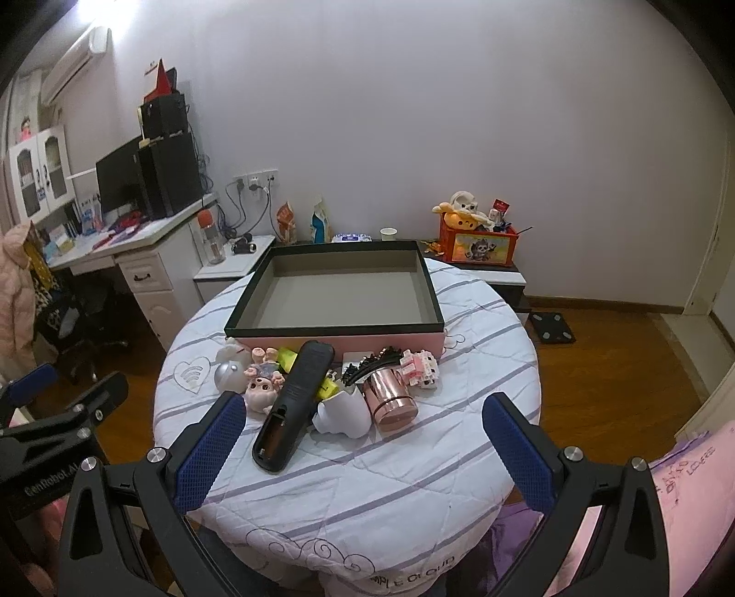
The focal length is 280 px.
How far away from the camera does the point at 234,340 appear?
343 millimetres

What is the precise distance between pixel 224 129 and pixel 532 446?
1558mm

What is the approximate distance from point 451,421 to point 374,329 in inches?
5.50

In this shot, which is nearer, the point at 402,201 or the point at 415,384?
the point at 415,384

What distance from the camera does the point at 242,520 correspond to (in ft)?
0.671

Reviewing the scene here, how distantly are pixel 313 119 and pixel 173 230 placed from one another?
0.793 metres

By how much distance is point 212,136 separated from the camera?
1.073m

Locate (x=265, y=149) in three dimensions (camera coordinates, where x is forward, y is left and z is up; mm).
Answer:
(1134, 466, 794)

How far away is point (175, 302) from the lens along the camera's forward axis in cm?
105.3

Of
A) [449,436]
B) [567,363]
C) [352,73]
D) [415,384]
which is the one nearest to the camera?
[449,436]

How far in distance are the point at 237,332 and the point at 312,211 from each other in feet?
3.700

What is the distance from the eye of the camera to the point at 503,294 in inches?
43.61

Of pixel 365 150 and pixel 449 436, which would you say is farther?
pixel 365 150

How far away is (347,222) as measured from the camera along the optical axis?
1356 millimetres

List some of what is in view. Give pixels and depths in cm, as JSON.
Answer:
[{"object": "round striped table", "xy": [414, 459], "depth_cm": 25.4}, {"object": "black remote", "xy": [294, 404], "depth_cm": 27.3}, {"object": "white cup", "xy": [342, 413], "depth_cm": 26.0}, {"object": "black hair clip", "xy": [372, 365], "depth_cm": 31.3}, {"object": "pink block toy", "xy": [421, 365], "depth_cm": 31.4}, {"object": "toy box", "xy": [478, 244], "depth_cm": 110.7}]

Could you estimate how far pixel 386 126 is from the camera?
1047 millimetres

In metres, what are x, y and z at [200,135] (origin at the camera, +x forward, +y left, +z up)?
(1.064, 0.831, 0.923)

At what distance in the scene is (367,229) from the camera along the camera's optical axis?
137.4cm
